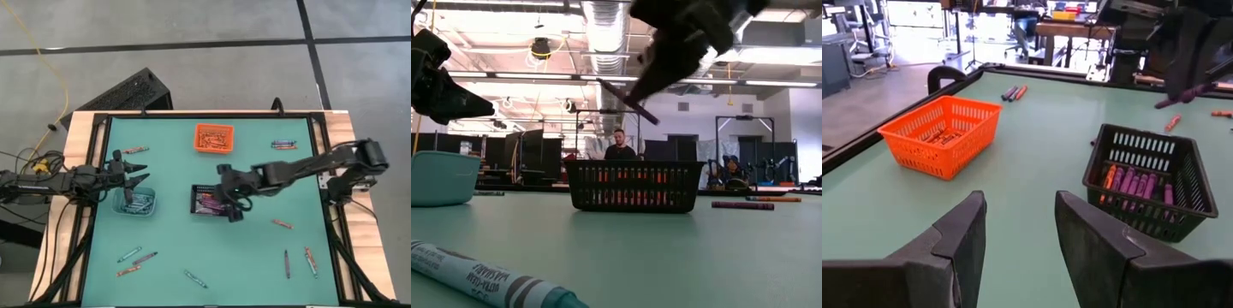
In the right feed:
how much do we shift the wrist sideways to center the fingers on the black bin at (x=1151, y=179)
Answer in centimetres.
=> I'd say 19.6 cm right.
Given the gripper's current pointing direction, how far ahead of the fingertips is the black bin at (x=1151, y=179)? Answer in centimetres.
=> Approximately 23.7 cm.
